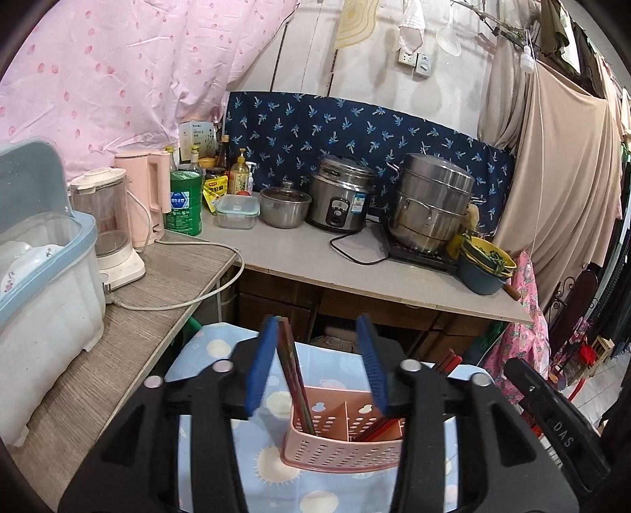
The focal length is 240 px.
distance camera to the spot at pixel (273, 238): 30.3 inches.
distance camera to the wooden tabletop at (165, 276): 17.8 inches.
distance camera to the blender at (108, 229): 15.2 inches.
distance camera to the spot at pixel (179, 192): 22.7 inches.
